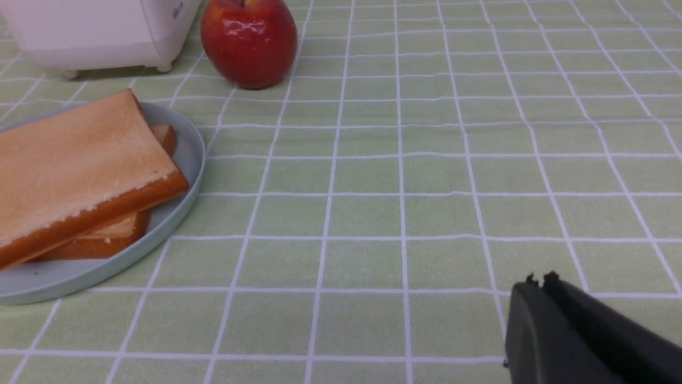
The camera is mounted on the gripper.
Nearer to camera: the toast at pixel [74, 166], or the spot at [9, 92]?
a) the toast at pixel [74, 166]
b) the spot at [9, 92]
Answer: a)
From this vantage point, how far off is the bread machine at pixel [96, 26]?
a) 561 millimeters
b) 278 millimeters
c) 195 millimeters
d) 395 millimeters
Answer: d)
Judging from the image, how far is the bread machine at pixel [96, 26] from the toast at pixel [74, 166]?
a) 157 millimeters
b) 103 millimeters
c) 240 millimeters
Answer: a)
